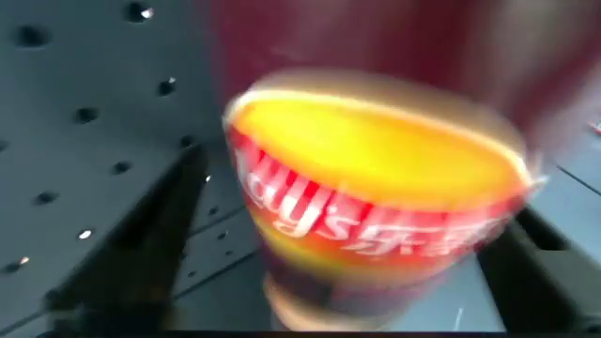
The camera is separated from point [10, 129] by 8.0 centimeters.
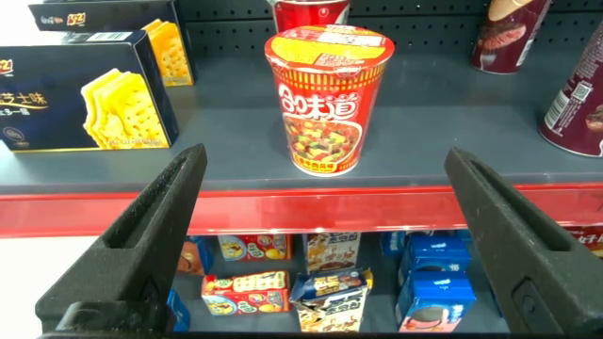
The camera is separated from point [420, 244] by 51.6 centimeters.
